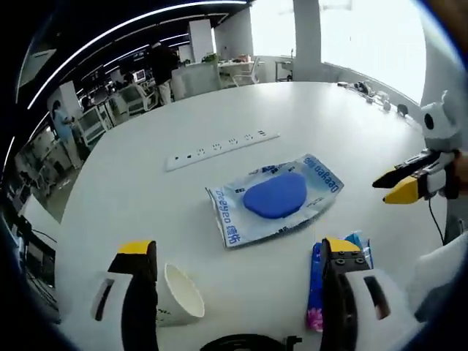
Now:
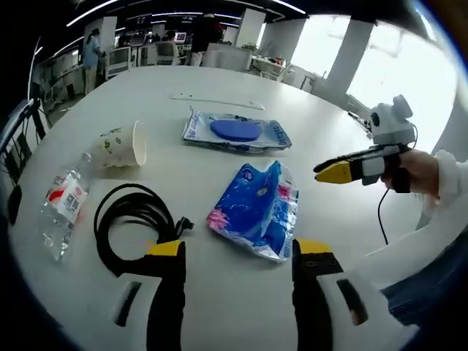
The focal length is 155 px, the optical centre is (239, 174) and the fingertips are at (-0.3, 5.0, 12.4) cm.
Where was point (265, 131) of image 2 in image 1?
[307, 179]
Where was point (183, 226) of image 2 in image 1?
[293, 342]
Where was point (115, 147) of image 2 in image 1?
[165, 317]
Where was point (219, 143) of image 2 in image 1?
[275, 234]
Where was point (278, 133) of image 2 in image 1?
[325, 176]
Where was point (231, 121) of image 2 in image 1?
[264, 184]
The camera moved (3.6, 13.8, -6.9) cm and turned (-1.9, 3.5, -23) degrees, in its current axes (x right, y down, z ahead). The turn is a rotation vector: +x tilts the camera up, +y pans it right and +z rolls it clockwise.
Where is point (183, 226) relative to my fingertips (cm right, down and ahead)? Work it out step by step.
Same point in image 1: (293, 342)
Lens distortion: too large to triangulate
Depth by eye ≈ 15.6 cm
Right of the camera ≈ -6.1 cm
Down from the camera ≈ 5.8 cm
Offset = (right, down, depth) − fingertips = (-6.1, 5.8, 15.6) − (-0.3, 5.0, 12.4) = (-5.8, 0.8, 3.2) cm
Between the fingers? no
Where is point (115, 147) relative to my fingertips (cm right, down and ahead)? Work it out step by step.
Same point in image 1: (165, 317)
Lens distortion: too large to triangulate
Depth by eye ≈ 15.8 cm
Right of the camera ≈ -16.7 cm
Down from the camera ≈ -3.6 cm
Offset = (right, down, depth) − fingertips = (-16.7, -3.6, 15.8) − (-0.3, 5.0, 12.4) = (-16.4, -8.6, 3.4) cm
Between the fingers? no
